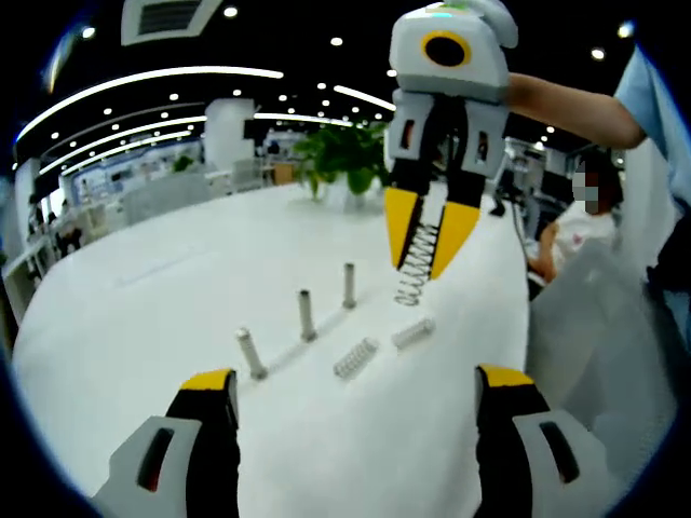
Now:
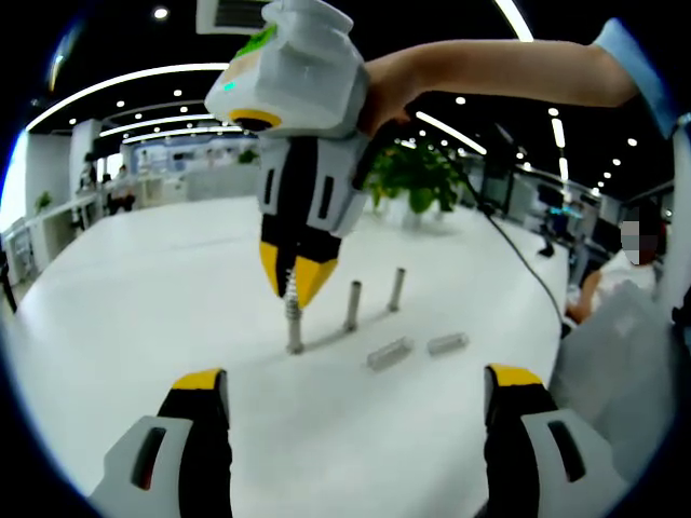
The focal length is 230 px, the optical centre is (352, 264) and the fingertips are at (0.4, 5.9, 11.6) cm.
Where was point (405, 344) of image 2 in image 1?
[369, 345]
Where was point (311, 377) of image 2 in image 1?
[281, 397]
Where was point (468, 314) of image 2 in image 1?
[427, 298]
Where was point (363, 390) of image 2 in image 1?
[336, 400]
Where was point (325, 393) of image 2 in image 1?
[300, 414]
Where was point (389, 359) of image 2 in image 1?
[356, 363]
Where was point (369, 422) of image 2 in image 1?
[351, 435]
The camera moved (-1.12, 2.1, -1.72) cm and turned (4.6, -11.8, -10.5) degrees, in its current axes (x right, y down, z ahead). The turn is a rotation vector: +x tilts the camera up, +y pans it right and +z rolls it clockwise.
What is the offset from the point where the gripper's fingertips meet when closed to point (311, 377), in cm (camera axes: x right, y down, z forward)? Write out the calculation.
Same point in image 1: (281, 397)
Lens distortion: too large to triangulate
Estimated depth ≈ 18.4 cm
Right of the camera ≈ -3.6 cm
Down from the camera ≈ 10.0 cm
Offset = (right, down, depth) - fingertips = (-3.6, 10.0, 18.4) - (0.4, 5.9, 11.6) = (-4.0, 4.1, 6.8) cm
Between the fingers? no
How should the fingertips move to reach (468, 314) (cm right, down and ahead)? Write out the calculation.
Same point in image 1: (427, 298)
Lens distortion: too large to triangulate
Estimated depth ≈ 30.0 cm
Right of the camera ≈ 16.9 cm
Down from the camera ≈ 7.3 cm
Offset = (right, down, depth) - fingertips = (16.9, 7.3, 30.0) - (0.4, 5.9, 11.6) = (16.5, 1.4, 18.4) cm
Between the fingers? no
